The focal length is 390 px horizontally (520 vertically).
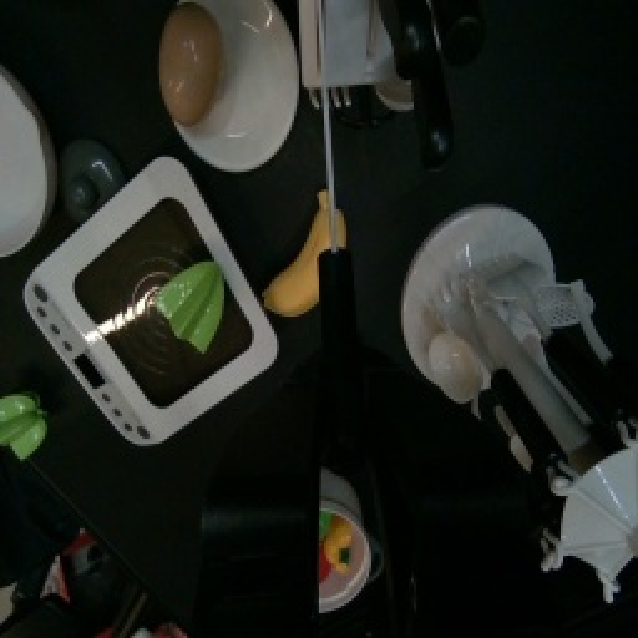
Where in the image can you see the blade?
(330, 173)

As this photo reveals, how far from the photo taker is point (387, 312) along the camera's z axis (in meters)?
0.364

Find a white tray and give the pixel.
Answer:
(155, 305)

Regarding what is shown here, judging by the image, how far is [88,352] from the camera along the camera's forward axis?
339 mm

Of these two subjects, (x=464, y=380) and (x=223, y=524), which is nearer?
(x=223, y=524)

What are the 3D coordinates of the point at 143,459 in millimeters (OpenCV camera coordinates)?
(-188, 113, 412)

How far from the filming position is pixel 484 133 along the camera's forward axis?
314 millimetres

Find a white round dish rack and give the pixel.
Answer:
(512, 312)

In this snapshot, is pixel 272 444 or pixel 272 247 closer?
pixel 272 444

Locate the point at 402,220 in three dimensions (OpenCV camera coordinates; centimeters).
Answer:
(7.0, -6.2, 33.6)

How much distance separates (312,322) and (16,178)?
0.258 meters

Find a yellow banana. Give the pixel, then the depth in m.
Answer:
[305, 262], 0.319 m

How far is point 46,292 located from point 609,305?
50.1cm

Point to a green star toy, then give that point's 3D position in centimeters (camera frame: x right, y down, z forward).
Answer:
(193,300), at (-9.3, -0.9, 28.7)

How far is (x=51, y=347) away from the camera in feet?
1.206

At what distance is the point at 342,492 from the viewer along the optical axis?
398 mm

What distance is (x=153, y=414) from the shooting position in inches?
14.08

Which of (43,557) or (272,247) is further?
(43,557)

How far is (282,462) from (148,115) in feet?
0.965

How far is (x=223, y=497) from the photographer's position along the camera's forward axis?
72mm

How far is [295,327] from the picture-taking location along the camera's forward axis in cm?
36.5

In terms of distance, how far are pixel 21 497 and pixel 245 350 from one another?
0.463 meters
